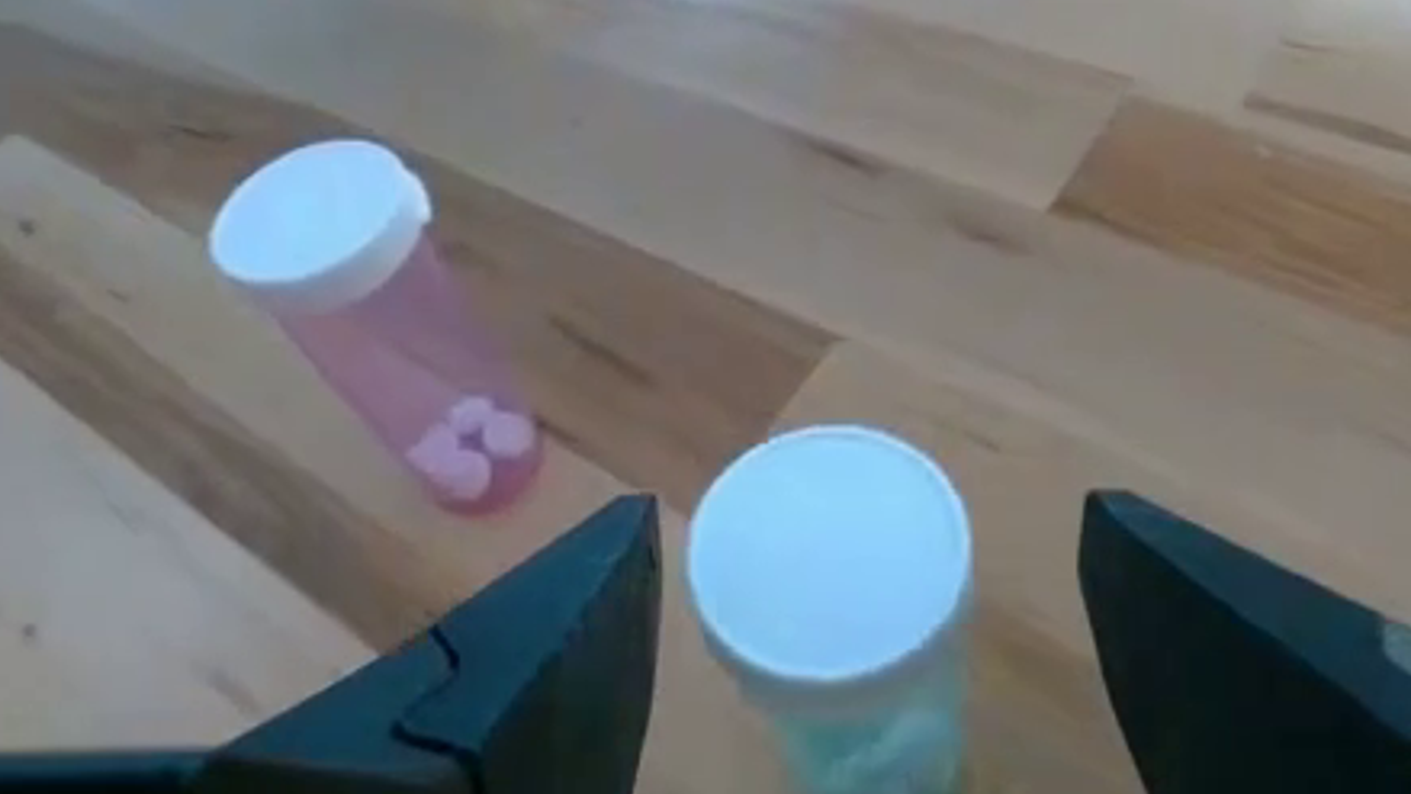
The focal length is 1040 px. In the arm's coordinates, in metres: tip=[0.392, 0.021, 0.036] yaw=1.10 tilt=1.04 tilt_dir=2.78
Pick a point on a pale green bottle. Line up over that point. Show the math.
Pale green bottle: pixel (850, 641)
Spot straight below the gripper: (889, 534)
Gap right in the image ~ -0.004 m
Gap up in the image ~ -0.017 m
Image right, in the arm's axes = (cos(yaw), sin(yaw)) = (cos(1.10), sin(1.10)) = (0.454, 0.891)
Image up, in the arm's axes = (-sin(yaw), cos(yaw)) = (-0.891, 0.454)
Move = gap right * image right + gap up * image up = -0.004 * (0.454, 0.891) + (-0.017) * (-0.891, 0.454) = (0.013, -0.011) m
Target = tip + move = (0.392, 0.021) + (0.013, -0.011) = (0.405, 0.010) m
Length of the move = sqrt(0.013**2 + (-0.011)**2) = 0.017 m
Lined up to begin with (within 0.02 m)? 0.017 < 0.02, so yes
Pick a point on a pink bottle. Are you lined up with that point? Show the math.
Pink bottle: pixel (387, 332)
Spot straight below the gripper: (889, 534)
Gap right in the image ~ -0.067 m
Gap up in the image ~ 0.037 m
Image right, in the arm's axes = (cos(yaw), sin(yaw)) = (cos(1.10), sin(1.10)) = (0.454, 0.891)
Image up, in the arm's axes = (-sin(yaw), cos(yaw)) = (-0.891, 0.454)
Move = gap right * image right + gap up * image up = -0.067 * (0.454, 0.891) + 0.037 * (-0.891, 0.454) = (-0.063, -0.043) m
Target = tip + move = (0.392, 0.021) + (-0.063, -0.043) = (0.329, -0.022) m
Length of the move = sqrt((-0.063)**2 + (-0.043)**2) = 0.076 m
Lined up (within 0.02 m)? 0.076 >= 0.02, so no
